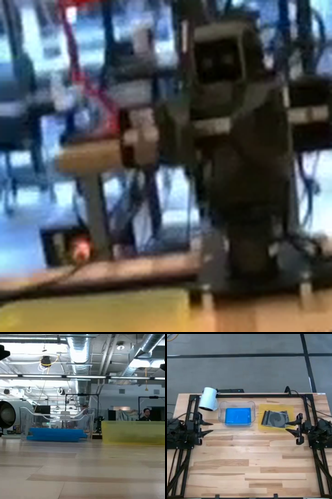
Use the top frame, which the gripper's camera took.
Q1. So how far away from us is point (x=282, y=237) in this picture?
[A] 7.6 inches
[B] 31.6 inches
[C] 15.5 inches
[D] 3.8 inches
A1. [B] 31.6 inches

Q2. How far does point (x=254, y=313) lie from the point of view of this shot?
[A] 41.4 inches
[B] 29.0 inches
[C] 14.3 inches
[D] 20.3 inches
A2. [B] 29.0 inches

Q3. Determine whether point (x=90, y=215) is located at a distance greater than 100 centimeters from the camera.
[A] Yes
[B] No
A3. [A] Yes

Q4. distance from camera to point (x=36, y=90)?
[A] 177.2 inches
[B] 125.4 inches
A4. [A] 177.2 inches

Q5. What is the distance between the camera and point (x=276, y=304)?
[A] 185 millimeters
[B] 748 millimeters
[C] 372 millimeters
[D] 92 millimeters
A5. [B] 748 millimeters

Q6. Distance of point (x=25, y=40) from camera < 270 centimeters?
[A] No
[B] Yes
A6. [A] No

